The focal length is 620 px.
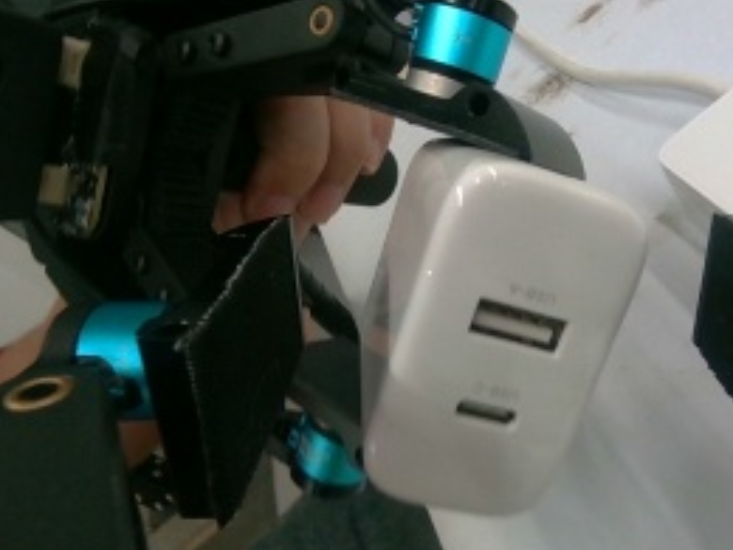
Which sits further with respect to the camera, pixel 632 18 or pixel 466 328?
pixel 632 18

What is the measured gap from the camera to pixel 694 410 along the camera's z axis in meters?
0.178

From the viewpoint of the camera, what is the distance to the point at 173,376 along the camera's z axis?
0.250ft

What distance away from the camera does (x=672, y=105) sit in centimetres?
26.6

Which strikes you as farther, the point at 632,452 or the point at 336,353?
the point at 632,452

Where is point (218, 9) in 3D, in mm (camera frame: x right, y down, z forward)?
(-30, -55, 133)

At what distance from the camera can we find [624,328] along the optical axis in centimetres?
21.4

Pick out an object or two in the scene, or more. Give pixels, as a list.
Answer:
- charger (503, 334)

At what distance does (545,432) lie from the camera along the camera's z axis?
0.265ft

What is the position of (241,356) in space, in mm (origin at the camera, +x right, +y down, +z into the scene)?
(-17, 12, 89)

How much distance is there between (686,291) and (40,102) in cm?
19.7

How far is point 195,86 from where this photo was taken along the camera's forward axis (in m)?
0.139

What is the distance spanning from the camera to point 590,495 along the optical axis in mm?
187

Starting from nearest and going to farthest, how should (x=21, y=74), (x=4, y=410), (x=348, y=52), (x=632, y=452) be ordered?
1. (x=4, y=410)
2. (x=348, y=52)
3. (x=21, y=74)
4. (x=632, y=452)

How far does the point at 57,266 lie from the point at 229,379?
0.092m

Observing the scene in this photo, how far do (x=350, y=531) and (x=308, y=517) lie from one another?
0.118 ft

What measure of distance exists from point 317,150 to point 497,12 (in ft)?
0.249

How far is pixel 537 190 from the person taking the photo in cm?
7.4
